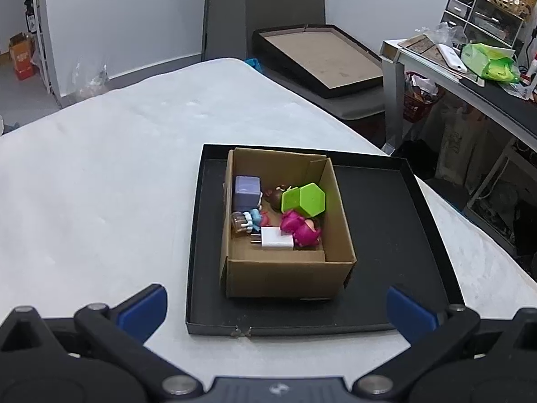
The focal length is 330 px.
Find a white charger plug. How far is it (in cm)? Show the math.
Location: (276, 243)
Edges: (251, 236), (293, 239)
Size in pixels = √((293 - 251)² + (239 - 236)²) = 42 px
True size ≈ 6.0 cm
Depth = focal length · true size / size in pixels = 330 · 6.0 / 42 = 47.1 cm
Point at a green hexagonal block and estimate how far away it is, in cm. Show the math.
Location: (309, 200)
Edges: (281, 202), (325, 199)
Size in pixels = √((325 - 281)² + (202 - 199)²) = 44 px
True size ≈ 6.5 cm
Depth = focal length · true size / size in pixels = 330 · 6.5 / 44 = 48.8 cm
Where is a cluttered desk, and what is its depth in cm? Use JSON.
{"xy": [507, 87], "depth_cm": 58.4}
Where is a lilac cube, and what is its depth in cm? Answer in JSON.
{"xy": [247, 192], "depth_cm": 47.8}
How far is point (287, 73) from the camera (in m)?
0.919
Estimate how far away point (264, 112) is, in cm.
73.4
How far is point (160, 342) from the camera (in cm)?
36.1
